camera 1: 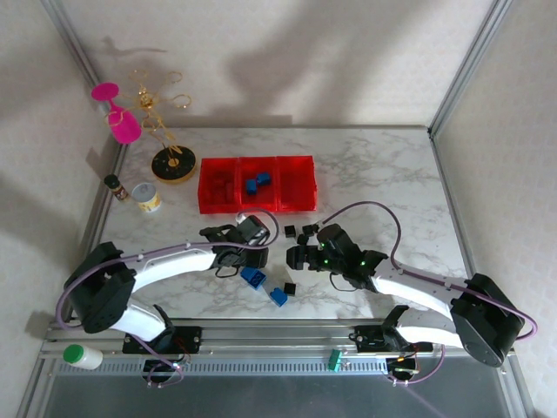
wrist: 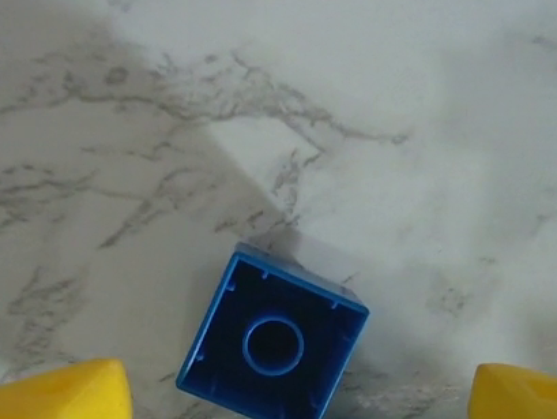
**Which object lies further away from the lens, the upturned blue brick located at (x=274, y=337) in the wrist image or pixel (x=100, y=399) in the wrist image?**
the upturned blue brick located at (x=274, y=337) in the wrist image

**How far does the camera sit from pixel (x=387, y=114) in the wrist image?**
13.3cm

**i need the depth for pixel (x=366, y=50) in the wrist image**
13.2cm

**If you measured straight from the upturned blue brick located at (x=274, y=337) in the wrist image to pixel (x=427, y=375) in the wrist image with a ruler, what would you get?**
4.6cm

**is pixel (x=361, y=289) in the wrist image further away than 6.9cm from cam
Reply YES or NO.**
YES

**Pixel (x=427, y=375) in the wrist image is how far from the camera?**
13.8cm

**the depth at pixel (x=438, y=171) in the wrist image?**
13.5cm

